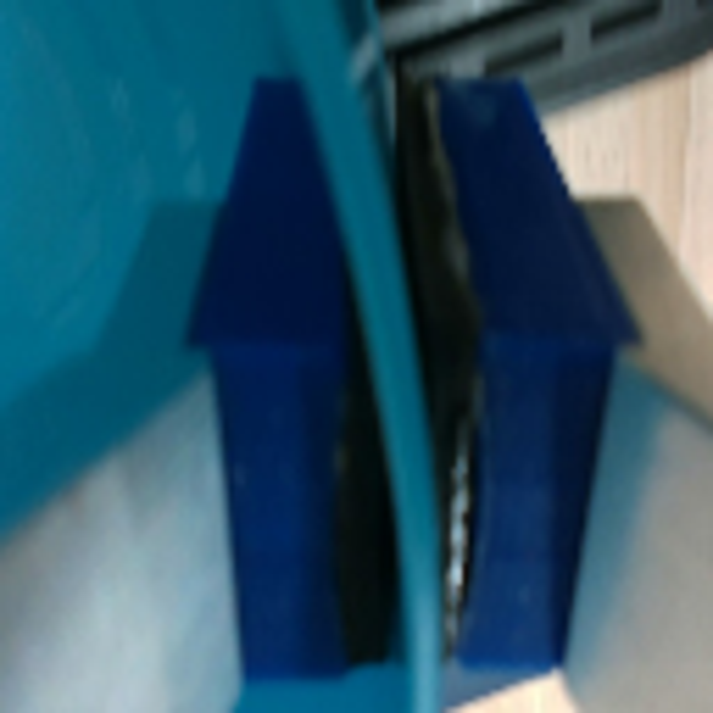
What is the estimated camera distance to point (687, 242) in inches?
14.87

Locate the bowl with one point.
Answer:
(114, 225)
